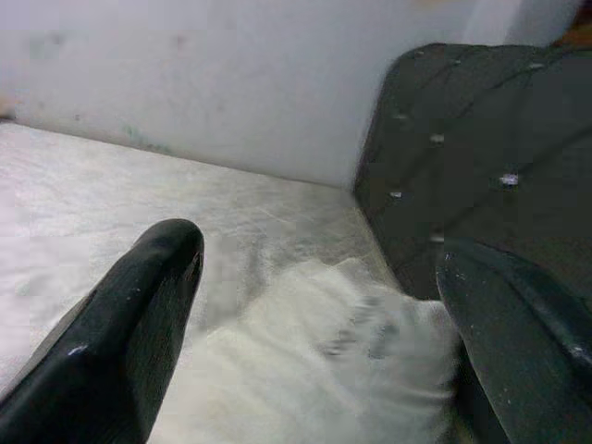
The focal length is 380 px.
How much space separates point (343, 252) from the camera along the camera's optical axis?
3.300 feet

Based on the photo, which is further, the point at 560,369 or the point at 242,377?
the point at 242,377

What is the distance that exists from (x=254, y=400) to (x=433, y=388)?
0.244m

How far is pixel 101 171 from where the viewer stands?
3.666ft

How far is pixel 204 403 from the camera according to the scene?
35.5cm

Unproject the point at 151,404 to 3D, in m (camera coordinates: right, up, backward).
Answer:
(-0.029, -0.037, -0.074)

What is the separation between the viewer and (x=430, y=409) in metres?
0.444

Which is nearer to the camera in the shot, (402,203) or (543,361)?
(543,361)

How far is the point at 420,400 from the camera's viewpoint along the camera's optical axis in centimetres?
44.1

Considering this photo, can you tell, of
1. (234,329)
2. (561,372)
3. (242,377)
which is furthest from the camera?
(234,329)

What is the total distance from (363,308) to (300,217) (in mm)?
638

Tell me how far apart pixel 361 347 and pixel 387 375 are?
0.138 ft

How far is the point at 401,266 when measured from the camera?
2.899 ft

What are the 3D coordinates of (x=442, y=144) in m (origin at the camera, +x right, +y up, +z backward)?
(0.309, 0.162, -0.805)

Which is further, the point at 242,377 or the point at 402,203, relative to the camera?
the point at 402,203

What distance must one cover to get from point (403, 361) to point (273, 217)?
2.269ft

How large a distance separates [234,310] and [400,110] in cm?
73.4

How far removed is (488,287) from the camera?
80 mm

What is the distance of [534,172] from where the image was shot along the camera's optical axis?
53.4 centimetres

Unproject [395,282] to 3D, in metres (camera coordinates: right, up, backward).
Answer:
(0.230, -0.148, -0.894)

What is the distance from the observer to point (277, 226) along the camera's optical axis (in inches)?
41.61

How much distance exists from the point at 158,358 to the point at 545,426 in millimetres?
72

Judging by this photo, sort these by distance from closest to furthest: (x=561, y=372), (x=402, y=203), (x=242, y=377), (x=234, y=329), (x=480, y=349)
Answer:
(x=561, y=372) < (x=480, y=349) < (x=242, y=377) < (x=234, y=329) < (x=402, y=203)
